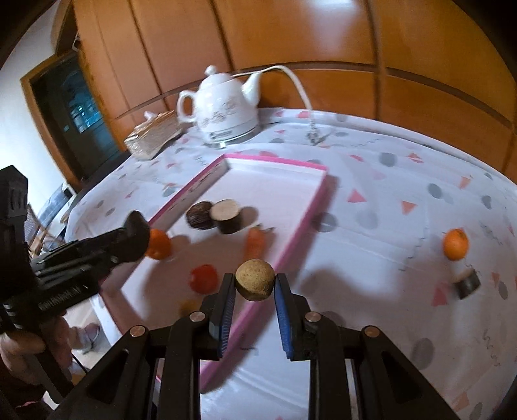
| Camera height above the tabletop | 17.9 cm |
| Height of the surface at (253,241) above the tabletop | 1.6 cm |
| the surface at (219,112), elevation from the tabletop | 7.3 cm |
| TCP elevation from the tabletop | 5.9 cm |
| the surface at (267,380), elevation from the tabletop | 0.0 cm |
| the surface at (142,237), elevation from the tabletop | 7.3 cm |
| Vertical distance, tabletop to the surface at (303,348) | 9.5 cm |
